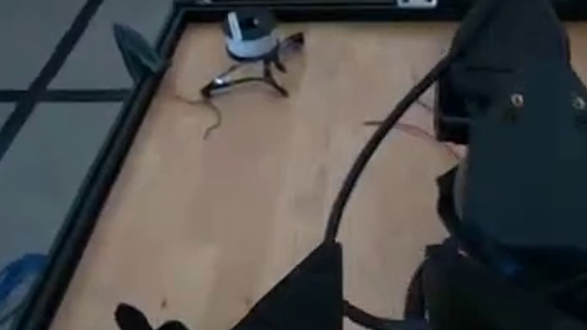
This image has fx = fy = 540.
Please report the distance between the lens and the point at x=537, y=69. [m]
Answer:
Depth: 0.215 meters.
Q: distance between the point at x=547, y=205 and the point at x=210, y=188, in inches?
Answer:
Roughly 15.2 inches in a straight line.
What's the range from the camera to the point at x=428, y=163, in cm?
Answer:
Looks like 53.1 centimeters.
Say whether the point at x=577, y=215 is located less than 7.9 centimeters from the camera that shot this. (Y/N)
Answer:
N
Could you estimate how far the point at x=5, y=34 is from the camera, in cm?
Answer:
About 221.7 centimeters.
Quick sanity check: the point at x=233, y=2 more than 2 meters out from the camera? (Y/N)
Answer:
N
